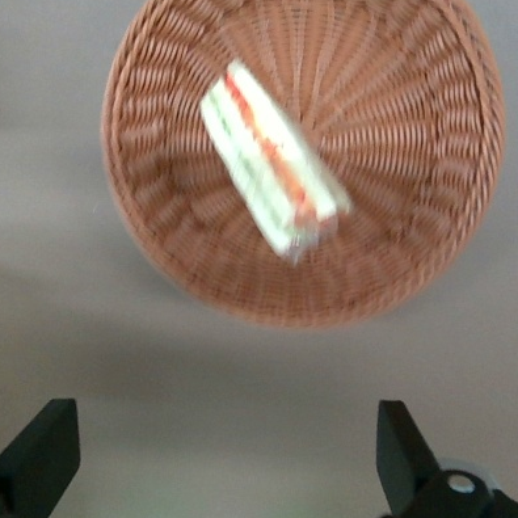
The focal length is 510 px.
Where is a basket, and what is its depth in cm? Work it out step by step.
Pixel: (352, 30)
Edges: (102, 125), (502, 125)
Span in the image = 502 - 102 = 400 px
Physical span: about 28.9 cm
Depth = focal length * physical span / span in the image = 510 * 28.9 / 400 = 36.8 cm
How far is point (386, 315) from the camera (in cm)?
47.4
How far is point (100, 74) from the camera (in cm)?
41.6
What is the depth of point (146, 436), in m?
0.537
